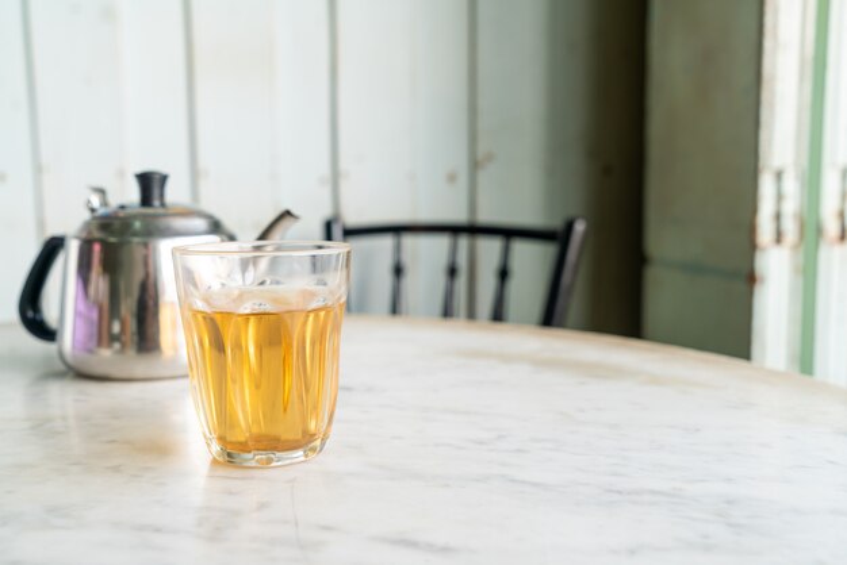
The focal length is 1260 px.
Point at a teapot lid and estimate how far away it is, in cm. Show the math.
Position in the image: (146, 215)
Opposite edges: (91, 214), (222, 223)
Apparent span = √((222 - 91)² + (223 - 214)²) = 131 px
True span ≈ 9.2 cm
Distance from the camera = focal length · true span / apparent span = 1260 · 9.2 / 131 = 88.5 cm
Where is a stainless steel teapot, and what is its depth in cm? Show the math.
Position in the image: (122, 285)
Opposite edges: (62, 358), (187, 207)
Apparent span = √((187 - 62)² + (358 - 207)²) = 196 px
True span ≈ 13.5 cm
Distance from the camera = focal length · true span / apparent span = 1260 · 13.5 / 196 = 86.8 cm
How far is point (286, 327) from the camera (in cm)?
71.0
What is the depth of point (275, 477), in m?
0.677
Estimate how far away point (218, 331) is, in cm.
70.6
